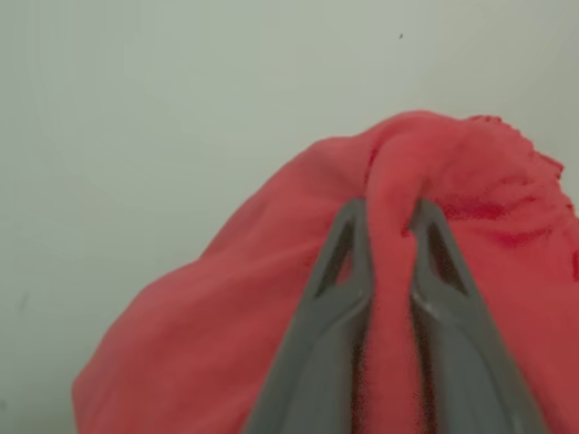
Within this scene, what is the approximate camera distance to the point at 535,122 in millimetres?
832

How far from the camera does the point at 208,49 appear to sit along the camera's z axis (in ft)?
1.57

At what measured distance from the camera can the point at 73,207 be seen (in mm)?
470

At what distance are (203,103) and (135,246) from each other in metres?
0.15

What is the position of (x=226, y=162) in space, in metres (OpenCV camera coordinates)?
(-0.059, -0.054, 0.540)

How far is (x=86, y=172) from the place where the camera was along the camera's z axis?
1.523 ft

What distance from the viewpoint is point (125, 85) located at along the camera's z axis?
45.2 cm

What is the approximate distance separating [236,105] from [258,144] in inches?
1.98

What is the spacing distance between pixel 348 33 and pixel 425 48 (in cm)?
12.7

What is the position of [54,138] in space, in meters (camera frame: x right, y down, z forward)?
(-0.178, -0.061, 0.438)

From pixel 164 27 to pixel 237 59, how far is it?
7.4 cm

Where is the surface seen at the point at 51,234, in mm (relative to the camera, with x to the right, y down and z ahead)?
(-192, 14, 468)

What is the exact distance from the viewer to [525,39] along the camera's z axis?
73.3 centimetres

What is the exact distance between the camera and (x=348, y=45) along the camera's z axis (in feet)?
1.86

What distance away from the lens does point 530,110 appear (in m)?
0.81

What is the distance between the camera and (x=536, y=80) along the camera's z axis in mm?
793

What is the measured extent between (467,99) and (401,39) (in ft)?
0.54
